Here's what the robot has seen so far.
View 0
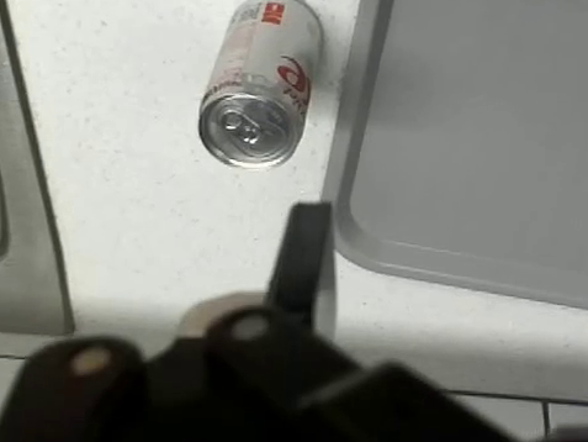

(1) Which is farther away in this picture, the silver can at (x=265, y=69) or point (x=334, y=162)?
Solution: Point (x=334, y=162).
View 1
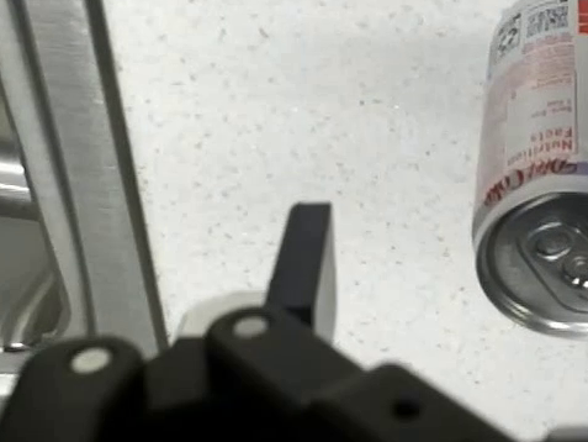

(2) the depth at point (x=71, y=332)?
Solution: Roughly 472 mm.
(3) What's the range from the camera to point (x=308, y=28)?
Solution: Roughly 314 mm.
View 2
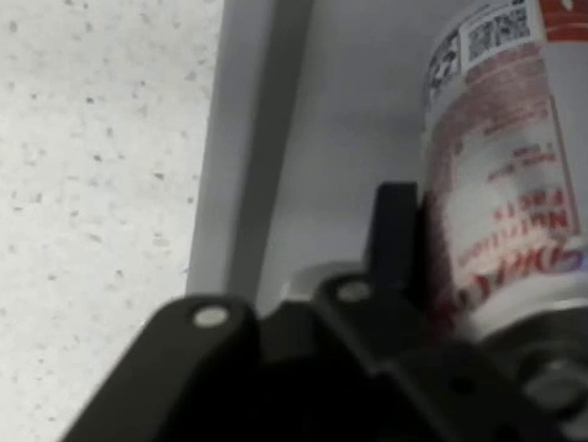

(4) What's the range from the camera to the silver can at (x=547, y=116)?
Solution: Roughly 148 mm.
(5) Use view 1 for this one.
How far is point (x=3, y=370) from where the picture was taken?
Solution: Roughly 496 mm.
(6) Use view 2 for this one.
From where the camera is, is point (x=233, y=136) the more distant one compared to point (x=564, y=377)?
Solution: Yes.
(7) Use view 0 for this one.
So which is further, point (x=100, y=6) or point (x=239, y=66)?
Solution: Point (x=100, y=6).
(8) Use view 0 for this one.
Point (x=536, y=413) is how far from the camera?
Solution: Roughly 763 mm.
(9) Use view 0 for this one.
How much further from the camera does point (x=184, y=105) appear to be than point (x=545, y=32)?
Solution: Roughly 82 mm.
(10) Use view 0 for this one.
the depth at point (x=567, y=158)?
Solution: Roughly 590 mm.
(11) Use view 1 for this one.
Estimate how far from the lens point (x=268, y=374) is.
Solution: Roughly 106 mm.
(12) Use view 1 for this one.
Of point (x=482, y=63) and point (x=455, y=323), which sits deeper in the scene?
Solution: Point (x=455, y=323).
